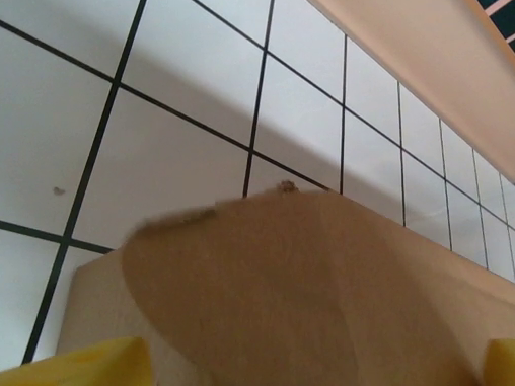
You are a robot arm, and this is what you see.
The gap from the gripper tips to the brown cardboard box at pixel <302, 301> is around 3 centimeters.
